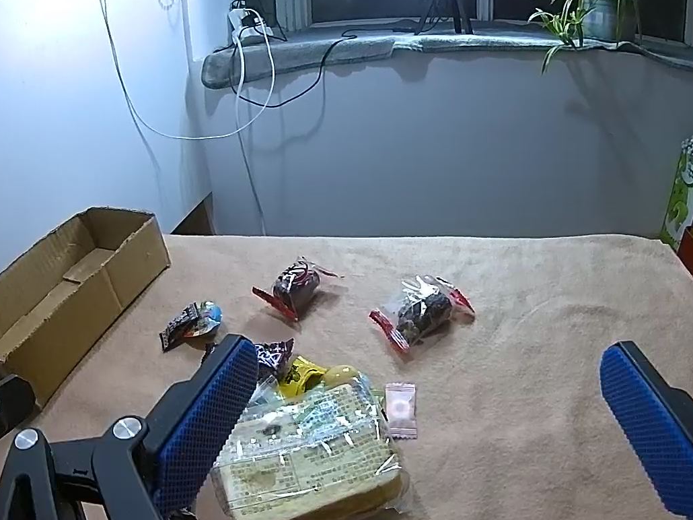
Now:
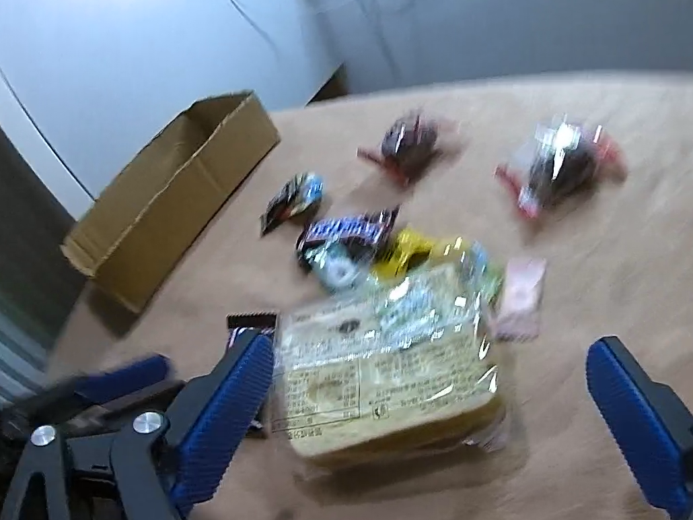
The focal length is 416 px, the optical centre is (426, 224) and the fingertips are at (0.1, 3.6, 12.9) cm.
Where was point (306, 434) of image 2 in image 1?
[252, 512]
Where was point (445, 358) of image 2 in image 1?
[359, 448]
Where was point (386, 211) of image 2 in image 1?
[281, 342]
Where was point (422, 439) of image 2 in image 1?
[347, 511]
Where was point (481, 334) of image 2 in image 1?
[381, 432]
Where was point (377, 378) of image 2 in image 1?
[308, 465]
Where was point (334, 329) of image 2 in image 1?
[260, 432]
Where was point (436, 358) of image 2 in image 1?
[351, 448]
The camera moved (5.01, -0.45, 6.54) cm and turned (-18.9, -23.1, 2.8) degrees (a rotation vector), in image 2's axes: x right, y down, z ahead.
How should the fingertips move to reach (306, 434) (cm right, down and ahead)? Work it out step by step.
Match in image 1: (252, 512)
Lens distortion: too large to triangulate
Depth by eye ≈ 16.4 cm
Right of the camera ≈ -5.4 cm
Down from the camera ≈ 9.5 cm
Offset = (right, down, depth) − fingertips = (-5.4, 9.5, 16.4) − (0.1, 3.6, 12.9) = (-5.5, 5.9, 3.5) cm
If I closed now, would that point be between the fingertips? no
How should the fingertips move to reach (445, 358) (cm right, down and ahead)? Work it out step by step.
Match in image 1: (359, 448)
Lens distortion: too large to triangulate
Depth by eye ≈ 17.3 cm
Right of the camera ≈ 0.9 cm
Down from the camera ≈ 5.8 cm
Offset = (right, down, depth) − fingertips = (0.9, 5.8, 17.3) − (0.1, 3.6, 12.9) = (0.8, 2.2, 4.4) cm
If I closed now, would that point be between the fingertips? no
